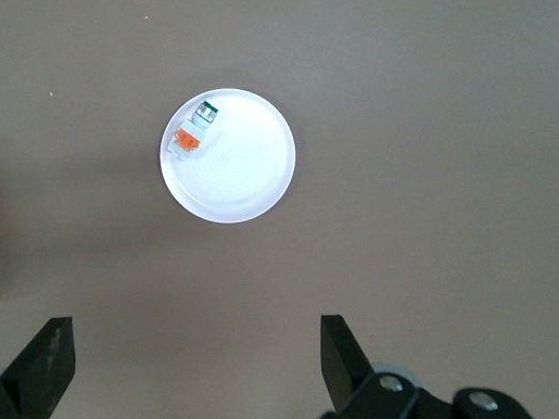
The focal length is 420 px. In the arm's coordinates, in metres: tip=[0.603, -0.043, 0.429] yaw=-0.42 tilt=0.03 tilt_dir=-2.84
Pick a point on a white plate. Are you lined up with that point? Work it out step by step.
White plate: pixel (236, 177)
Going straight down, the gripper lands at: (220, 172)
Error right in the image ≈ 0.021 m
Error up in the image ≈ -0.007 m
Image right, in the arm's axes = (cos(yaw), sin(yaw)) = (cos(-0.42), sin(-0.42)) = (0.913, -0.408)
Image up, in the arm's axes = (-sin(yaw), cos(yaw)) = (0.408, 0.913)
Move = error right × image right + error up × image up = 0.021 × (0.913, -0.408) + (-0.007) × (0.408, 0.913) = (0.016, -0.015) m
Target = tip + move = (0.603, -0.043) + (0.016, -0.015) = (0.619, -0.058) m
Distance to move = √(0.016² + (-0.015)²) = 0.022 m
Lined up (within 0.02 m)? 0.022 ≥ 0.02, so no
